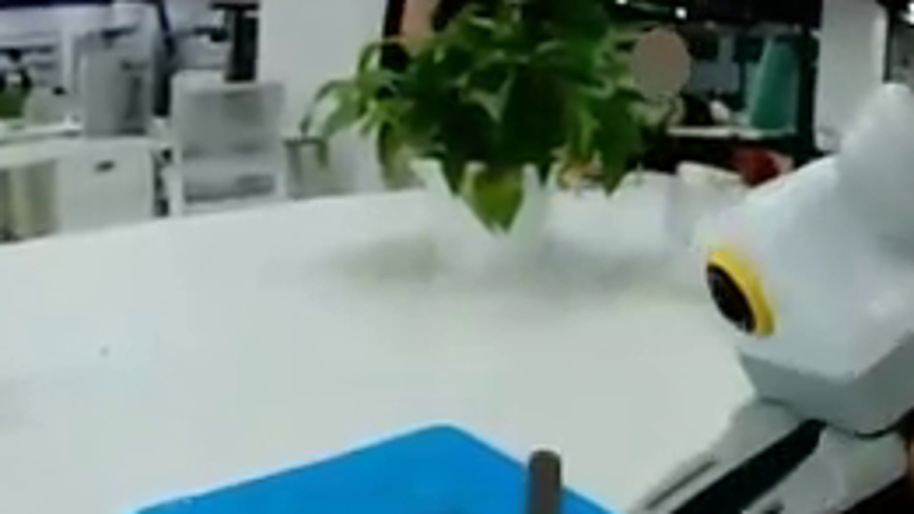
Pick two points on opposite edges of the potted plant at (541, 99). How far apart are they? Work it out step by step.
Actual size ≈ 30.3 cm
Edge pixels: (378, 160), (631, 67)
Apparent size = √((631 - 378)² + (160 - 67)²) = 270 px
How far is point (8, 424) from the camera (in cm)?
41.6
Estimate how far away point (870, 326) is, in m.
0.158
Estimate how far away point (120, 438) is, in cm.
42.1
